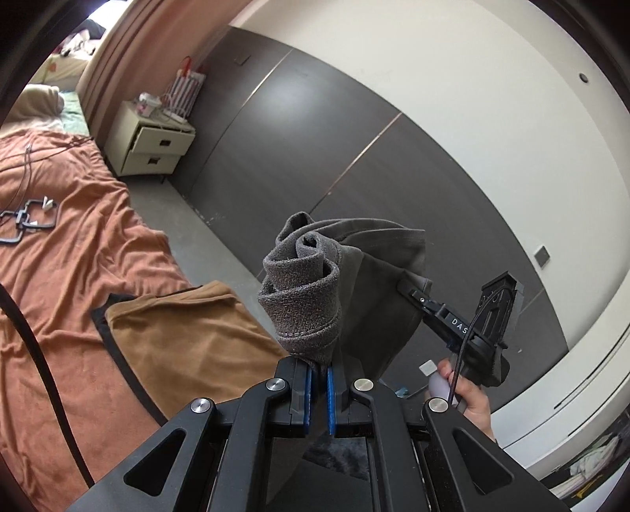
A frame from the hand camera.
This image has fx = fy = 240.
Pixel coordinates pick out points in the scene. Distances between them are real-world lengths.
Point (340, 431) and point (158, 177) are 172.1 cm apart.
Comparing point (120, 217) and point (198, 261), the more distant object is point (198, 261).
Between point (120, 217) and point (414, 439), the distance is 58.4 cm.
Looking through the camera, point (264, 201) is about 116.3 cm away.
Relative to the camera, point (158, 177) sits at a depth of 125.3 cm.
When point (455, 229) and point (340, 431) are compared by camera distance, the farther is point (455, 229).
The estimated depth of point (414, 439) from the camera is 6.2 cm.
